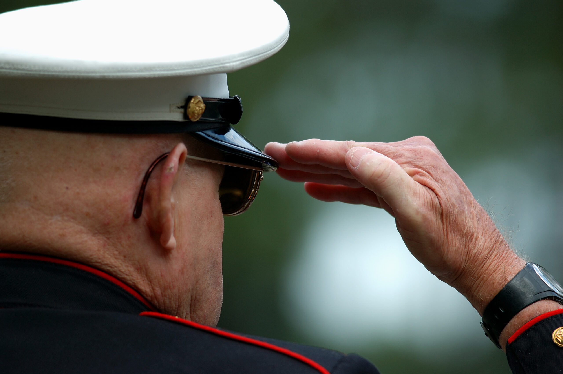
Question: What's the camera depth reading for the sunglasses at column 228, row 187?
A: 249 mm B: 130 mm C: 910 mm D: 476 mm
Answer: D

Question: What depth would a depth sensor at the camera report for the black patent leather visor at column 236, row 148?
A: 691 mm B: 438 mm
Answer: B

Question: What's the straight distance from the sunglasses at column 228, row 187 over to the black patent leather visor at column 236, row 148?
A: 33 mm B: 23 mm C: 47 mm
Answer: C

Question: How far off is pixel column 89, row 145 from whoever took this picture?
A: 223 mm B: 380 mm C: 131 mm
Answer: B

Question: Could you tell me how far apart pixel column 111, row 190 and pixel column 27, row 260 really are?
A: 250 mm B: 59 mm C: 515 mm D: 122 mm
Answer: B

